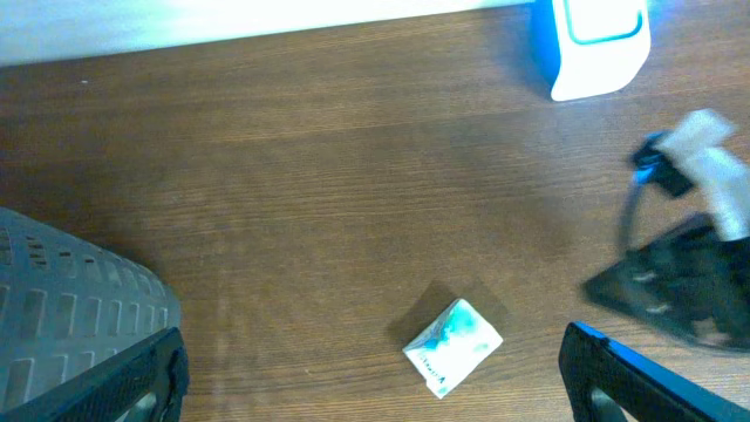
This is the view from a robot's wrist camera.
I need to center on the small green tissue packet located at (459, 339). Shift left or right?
Right
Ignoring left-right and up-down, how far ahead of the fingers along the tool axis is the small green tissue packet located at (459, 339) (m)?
0.181 metres
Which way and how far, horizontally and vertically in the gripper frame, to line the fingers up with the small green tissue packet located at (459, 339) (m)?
0.074 metres right, 0.175 metres down
